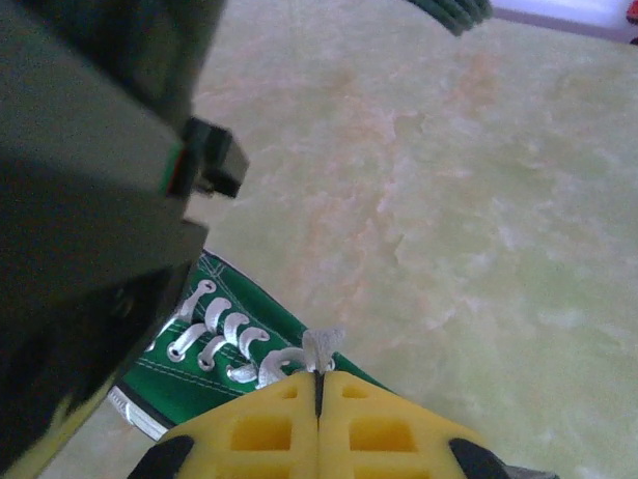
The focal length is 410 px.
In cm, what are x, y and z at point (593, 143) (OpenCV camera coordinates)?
(23.5, -8.2, 34.8)

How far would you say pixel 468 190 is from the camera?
1.032ft

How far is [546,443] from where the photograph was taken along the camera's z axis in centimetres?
19.4

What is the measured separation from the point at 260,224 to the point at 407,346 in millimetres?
135

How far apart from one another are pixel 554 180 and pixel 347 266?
18.4 cm

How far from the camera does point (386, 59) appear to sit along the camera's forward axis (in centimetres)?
46.8

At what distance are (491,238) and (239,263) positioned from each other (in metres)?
0.173

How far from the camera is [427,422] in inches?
2.67

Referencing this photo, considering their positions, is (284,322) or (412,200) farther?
(412,200)

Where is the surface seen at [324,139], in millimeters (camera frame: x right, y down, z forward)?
(5, -90, 366)

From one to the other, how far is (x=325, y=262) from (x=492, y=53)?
361 millimetres

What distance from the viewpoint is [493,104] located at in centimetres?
39.6

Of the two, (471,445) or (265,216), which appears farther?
(265,216)

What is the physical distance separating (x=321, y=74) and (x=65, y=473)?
41.2cm

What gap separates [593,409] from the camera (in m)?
0.203

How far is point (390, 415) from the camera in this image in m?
0.070

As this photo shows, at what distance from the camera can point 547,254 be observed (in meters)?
0.269

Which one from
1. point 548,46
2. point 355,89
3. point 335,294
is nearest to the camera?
point 335,294

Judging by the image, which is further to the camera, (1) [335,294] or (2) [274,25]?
(2) [274,25]

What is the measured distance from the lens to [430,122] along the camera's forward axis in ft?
1.242

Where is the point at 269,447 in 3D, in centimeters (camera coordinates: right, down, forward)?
(-0.9, 3.7, 7.2)

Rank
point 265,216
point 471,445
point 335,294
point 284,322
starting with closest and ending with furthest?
point 471,445 → point 284,322 → point 335,294 → point 265,216
